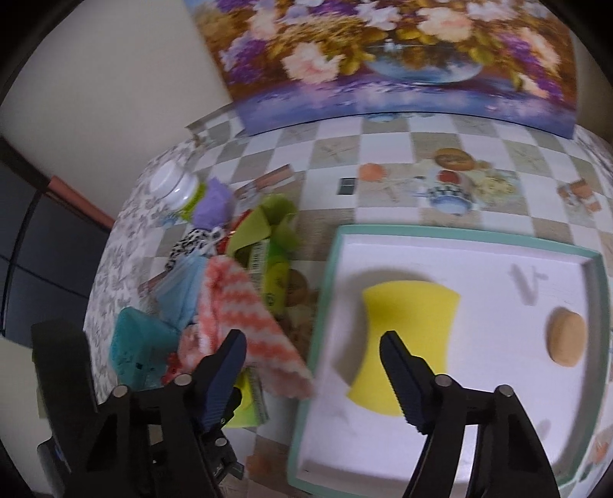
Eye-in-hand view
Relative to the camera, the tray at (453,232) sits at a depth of 17.0 centimetres.
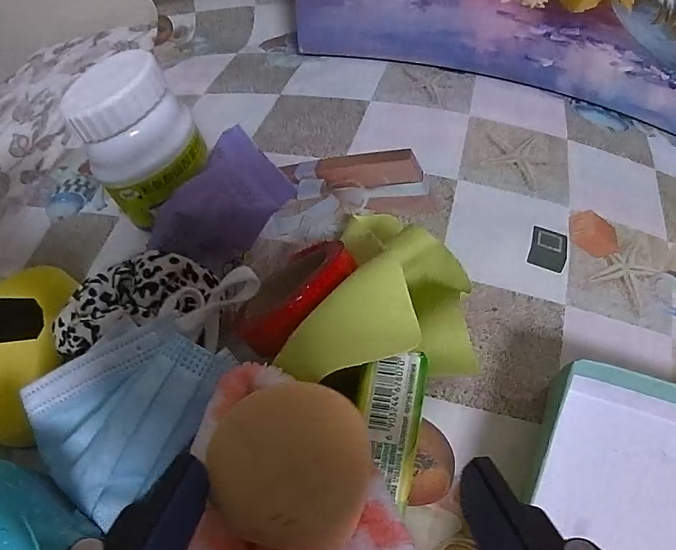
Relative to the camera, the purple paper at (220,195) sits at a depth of 19.3 centimetres.
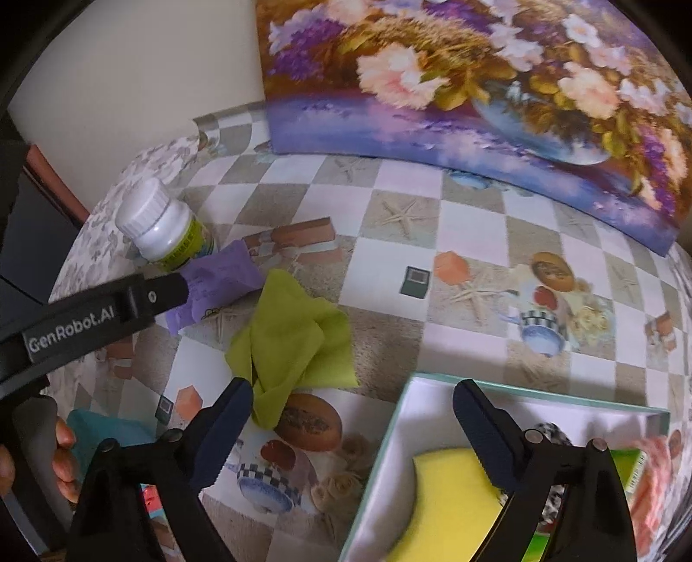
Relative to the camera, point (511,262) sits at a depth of 19.7 centimetres.
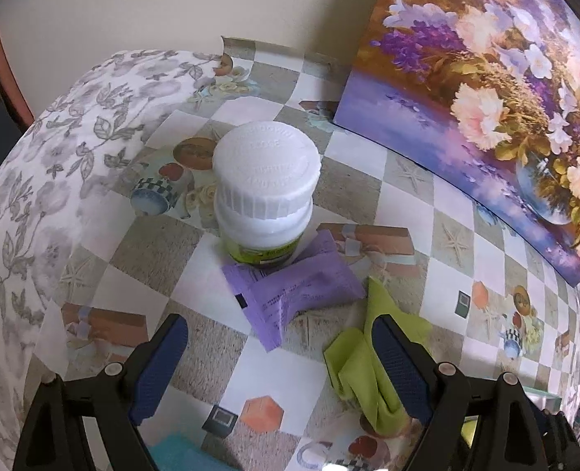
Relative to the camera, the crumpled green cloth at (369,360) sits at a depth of 15.5 centimetres.
